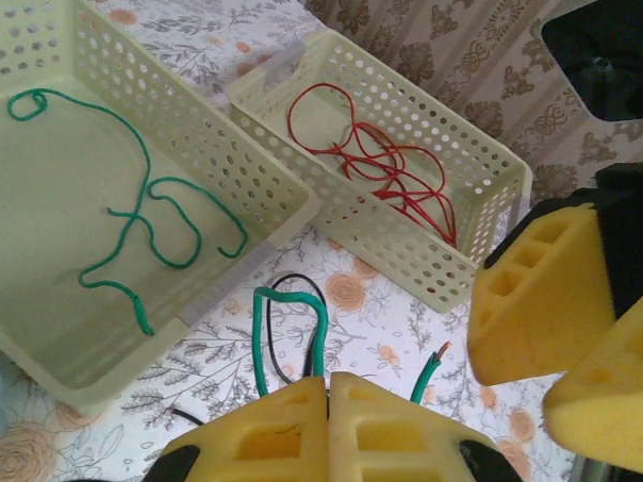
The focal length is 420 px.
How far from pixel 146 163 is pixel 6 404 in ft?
0.703

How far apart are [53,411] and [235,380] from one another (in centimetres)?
11.3

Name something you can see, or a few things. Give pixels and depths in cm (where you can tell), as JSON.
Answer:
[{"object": "yellow basket", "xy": [244, 161], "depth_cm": 33.6}, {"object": "green cable", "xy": [287, 297]}]

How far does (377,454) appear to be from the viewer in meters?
0.060

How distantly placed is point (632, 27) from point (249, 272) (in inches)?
8.25

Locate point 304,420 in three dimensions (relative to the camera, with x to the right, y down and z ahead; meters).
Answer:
(-0.003, 0.031, 0.070)

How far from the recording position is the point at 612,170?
144 mm

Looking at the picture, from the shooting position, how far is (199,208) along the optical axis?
369 mm

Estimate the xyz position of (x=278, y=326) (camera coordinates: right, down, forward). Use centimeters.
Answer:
(-3.5, 6.9, 33.7)

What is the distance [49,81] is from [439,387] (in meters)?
0.449

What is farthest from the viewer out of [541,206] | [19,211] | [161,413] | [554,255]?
[19,211]

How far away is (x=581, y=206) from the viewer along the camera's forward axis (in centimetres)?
13.7

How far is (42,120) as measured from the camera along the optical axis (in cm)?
35.5

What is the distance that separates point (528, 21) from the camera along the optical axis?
0.537 metres

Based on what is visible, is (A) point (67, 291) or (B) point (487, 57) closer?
(A) point (67, 291)

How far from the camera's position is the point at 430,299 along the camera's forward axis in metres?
0.401

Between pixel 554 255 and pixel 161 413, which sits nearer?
pixel 554 255

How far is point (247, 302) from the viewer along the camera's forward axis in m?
0.338
